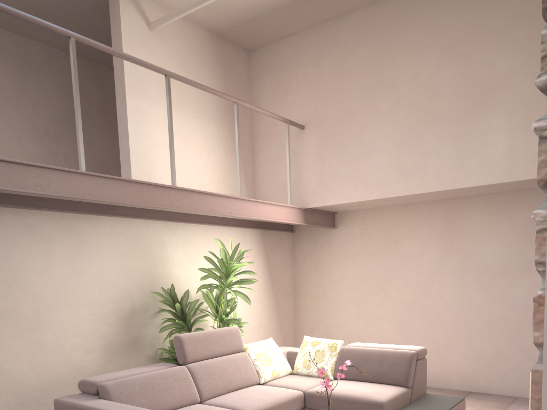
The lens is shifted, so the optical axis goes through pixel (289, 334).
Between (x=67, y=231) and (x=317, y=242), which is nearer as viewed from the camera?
(x=67, y=231)

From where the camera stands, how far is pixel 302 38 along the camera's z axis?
18.7 ft

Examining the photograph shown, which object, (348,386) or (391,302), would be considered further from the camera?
(391,302)

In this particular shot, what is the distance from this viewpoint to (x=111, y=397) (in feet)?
11.4

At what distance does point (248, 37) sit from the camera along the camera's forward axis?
5.76m

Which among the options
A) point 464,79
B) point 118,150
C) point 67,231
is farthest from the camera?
point 118,150

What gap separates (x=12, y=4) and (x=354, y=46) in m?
3.57

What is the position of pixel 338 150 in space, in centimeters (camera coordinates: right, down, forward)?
(56, -212, 558)

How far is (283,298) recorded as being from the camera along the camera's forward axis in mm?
6824

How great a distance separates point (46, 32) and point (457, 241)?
5270 millimetres

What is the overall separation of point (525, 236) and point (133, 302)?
4141 mm

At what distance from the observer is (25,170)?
3.25 meters

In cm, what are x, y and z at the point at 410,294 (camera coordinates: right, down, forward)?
(149, -49, 599)

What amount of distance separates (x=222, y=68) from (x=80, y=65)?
1.90m

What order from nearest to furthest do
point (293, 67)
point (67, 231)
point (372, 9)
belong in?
point (67, 231), point (372, 9), point (293, 67)

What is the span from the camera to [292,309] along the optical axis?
7.00 meters

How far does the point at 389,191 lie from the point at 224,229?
1.97 m

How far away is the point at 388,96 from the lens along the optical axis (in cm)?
517

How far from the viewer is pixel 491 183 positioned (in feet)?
15.3

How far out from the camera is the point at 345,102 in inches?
215

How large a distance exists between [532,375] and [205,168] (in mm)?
5660

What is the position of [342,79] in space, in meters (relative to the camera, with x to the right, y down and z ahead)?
(0.59, -2.87, 5.45)

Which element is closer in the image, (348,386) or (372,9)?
(348,386)
